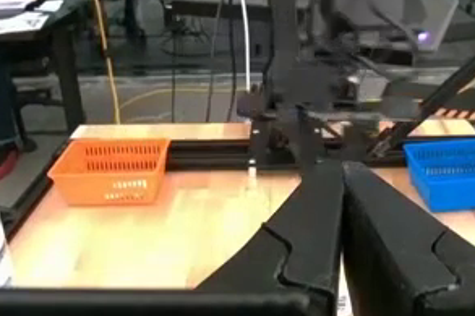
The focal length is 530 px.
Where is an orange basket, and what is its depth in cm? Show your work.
Location: (114, 179)
Edge pixels: (49, 173), (164, 171)
Apparent size = sqrt((164 - 49)**2 + (173 - 171)**2) = 115 px
Actual size ~ 15.9 cm
Depth = focal length * actual size / apparent size = 530 * 15.9 / 115 = 73.3 cm
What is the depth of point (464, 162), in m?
0.801
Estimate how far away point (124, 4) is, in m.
3.375
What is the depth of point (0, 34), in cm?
175.6
